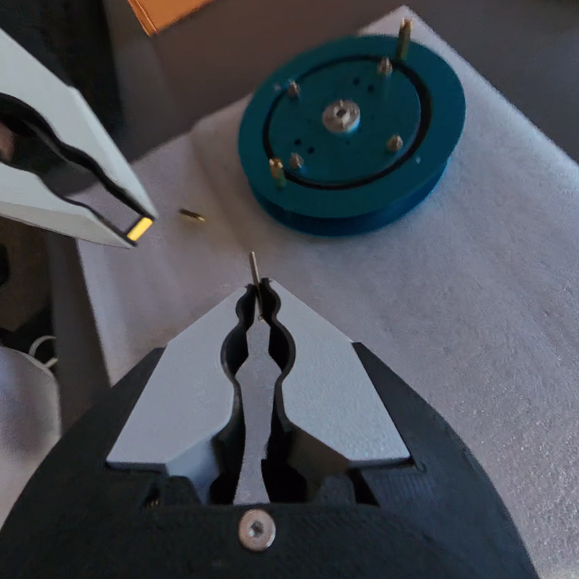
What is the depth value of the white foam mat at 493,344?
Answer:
156 mm
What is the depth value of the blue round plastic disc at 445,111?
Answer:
176 mm
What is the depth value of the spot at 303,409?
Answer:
74 mm
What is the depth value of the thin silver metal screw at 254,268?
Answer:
165 mm
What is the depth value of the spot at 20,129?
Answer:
157 mm
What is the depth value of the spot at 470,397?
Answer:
149 mm
